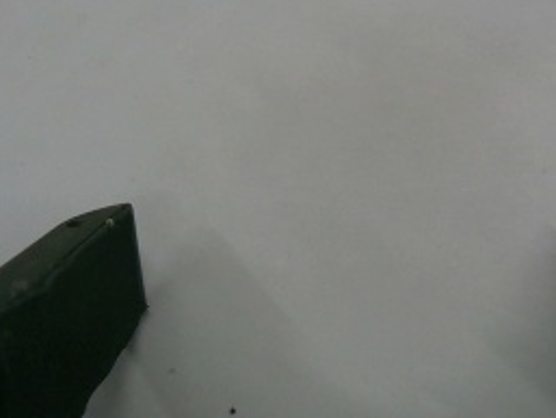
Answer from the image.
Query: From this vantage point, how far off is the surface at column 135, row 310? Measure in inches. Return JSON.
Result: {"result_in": 3.7}
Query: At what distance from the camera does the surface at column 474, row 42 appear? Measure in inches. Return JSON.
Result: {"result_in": 4.7}
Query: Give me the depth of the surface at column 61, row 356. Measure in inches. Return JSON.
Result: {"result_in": 2.6}
